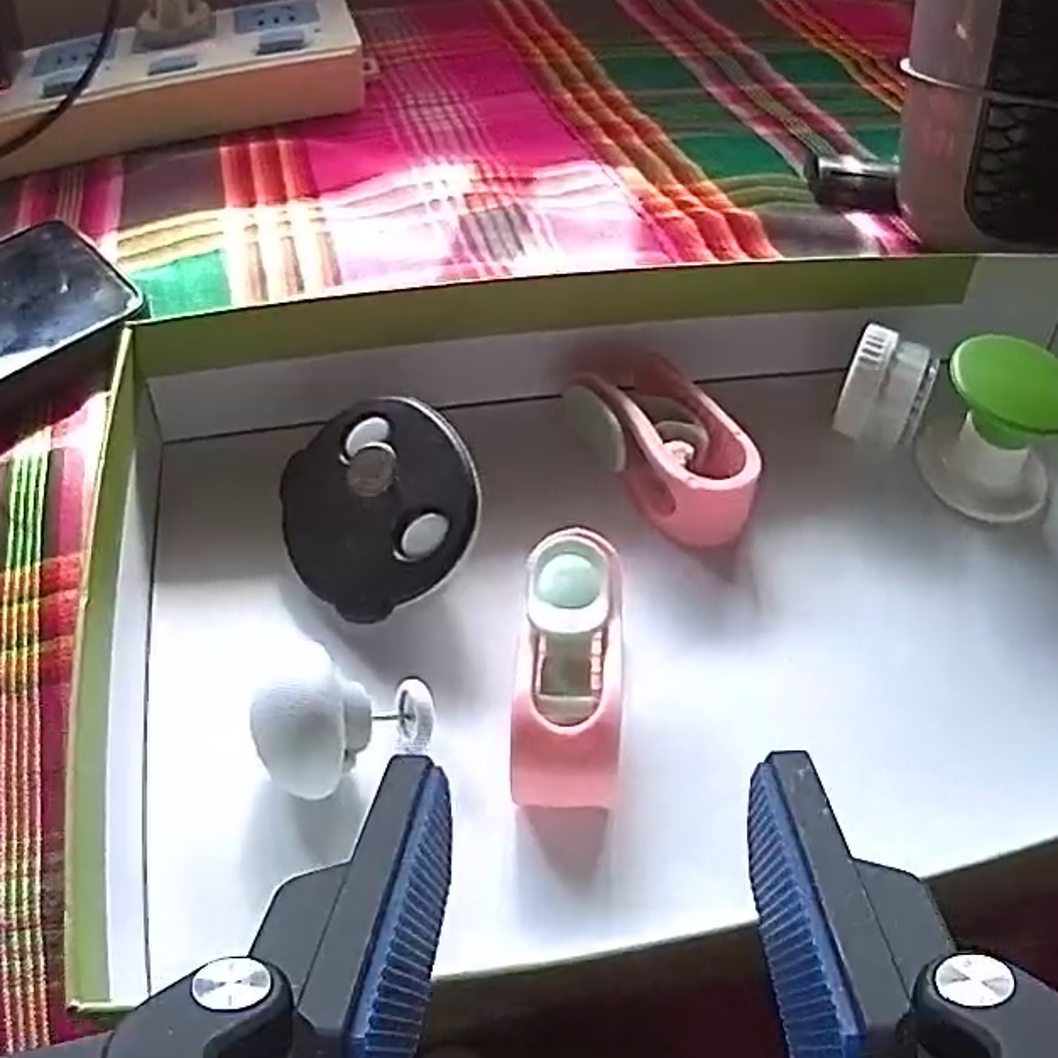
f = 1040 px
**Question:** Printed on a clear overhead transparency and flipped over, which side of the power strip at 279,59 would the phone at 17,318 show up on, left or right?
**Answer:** right

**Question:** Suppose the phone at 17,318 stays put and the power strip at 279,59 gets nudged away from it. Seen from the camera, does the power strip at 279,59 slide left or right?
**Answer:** right

